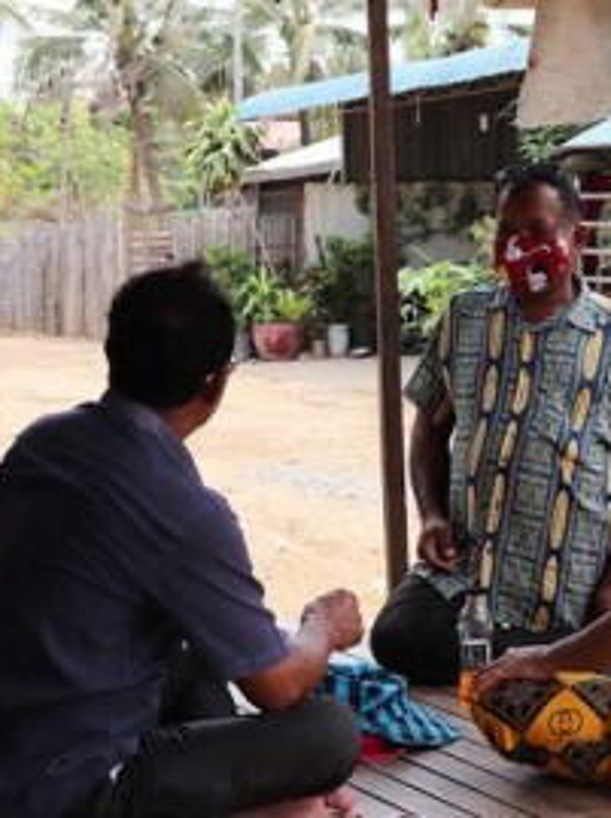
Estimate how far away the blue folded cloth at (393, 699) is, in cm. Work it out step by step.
Opposite edges: (332, 658), (432, 749)
True span ≈ 29.4 cm
Span in pixels = √((432 - 332)² + (749 - 658)²) = 135 px
Focal length ≈ 1750 px
Depth = focal length · true span / span in pixels = 1750 · 29.4 / 135 = 381.1 cm
